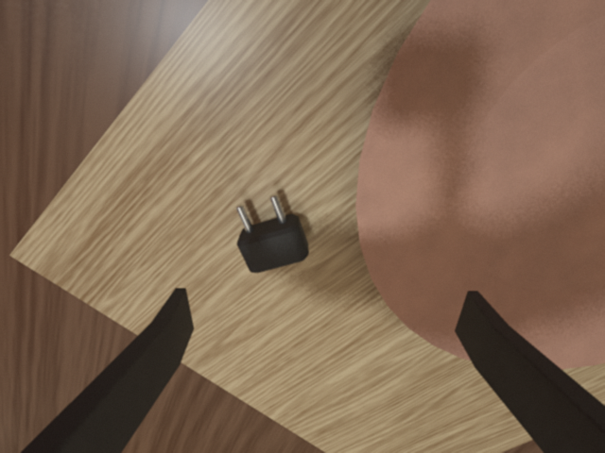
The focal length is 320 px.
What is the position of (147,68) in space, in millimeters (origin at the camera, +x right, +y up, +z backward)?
(-72, 74, -151)

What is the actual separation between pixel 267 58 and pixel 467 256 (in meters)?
0.154

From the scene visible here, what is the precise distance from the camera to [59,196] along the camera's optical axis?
17.9 centimetres

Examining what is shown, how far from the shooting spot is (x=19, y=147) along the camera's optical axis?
0.168 m

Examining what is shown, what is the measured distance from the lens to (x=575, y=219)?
7.16 inches

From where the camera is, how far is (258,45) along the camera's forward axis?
0.477ft

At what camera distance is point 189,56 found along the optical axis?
0.483 feet

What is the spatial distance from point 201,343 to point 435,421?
207 mm

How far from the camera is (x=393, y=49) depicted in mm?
146

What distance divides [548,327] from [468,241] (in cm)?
8.8

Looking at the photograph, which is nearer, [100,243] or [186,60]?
[186,60]

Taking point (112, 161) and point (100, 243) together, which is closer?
point (112, 161)

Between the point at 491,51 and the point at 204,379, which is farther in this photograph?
the point at 204,379

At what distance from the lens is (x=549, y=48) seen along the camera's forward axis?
0.143 metres

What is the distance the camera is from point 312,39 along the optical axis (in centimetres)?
14.4

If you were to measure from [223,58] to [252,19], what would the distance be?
21mm

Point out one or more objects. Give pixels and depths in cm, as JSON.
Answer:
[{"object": "plug", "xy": [271, 240], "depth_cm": 16.9}]

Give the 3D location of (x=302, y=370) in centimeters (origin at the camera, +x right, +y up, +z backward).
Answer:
(0.0, -10.9, -24.5)
